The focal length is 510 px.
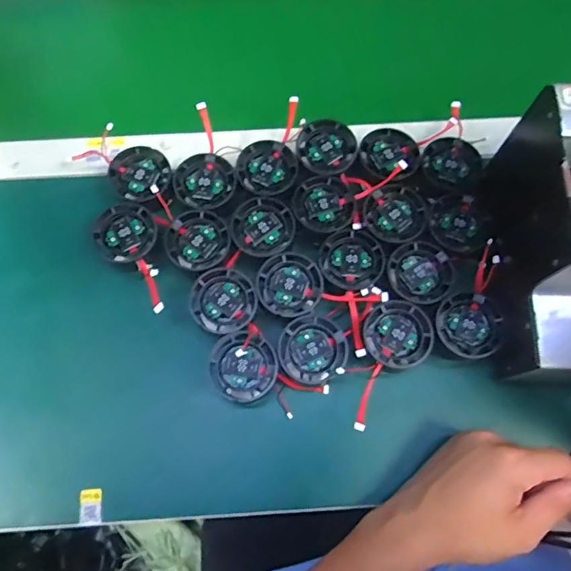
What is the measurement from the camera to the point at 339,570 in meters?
0.352

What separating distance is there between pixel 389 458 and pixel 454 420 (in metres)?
0.065

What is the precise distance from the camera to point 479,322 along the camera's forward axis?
40.2 cm

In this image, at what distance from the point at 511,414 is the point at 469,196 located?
187mm

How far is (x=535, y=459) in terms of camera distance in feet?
1.109

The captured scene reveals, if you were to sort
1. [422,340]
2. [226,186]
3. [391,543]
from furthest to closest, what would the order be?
[226,186], [422,340], [391,543]

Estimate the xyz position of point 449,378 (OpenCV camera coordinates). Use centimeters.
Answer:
(13.7, 7.8, 42.5)

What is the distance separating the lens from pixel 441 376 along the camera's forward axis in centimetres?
42.5

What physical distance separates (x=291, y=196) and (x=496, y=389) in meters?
0.237

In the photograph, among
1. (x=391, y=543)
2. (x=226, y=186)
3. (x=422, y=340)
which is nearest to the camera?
(x=391, y=543)

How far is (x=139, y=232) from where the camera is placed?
1.383 ft

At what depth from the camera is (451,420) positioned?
420 millimetres

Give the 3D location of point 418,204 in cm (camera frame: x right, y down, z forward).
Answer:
(11.2, -6.9, 43.1)

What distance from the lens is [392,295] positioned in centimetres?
40.2

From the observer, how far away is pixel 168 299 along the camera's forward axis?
0.441 metres

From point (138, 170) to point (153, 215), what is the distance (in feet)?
0.146

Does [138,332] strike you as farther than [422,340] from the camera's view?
Yes

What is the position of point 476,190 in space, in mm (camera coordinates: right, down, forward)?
(167, -83, 445)

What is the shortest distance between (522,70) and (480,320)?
2.739 feet

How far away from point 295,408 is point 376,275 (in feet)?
0.425

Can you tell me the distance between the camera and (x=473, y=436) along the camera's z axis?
36.4 centimetres

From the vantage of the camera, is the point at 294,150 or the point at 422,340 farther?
the point at 294,150
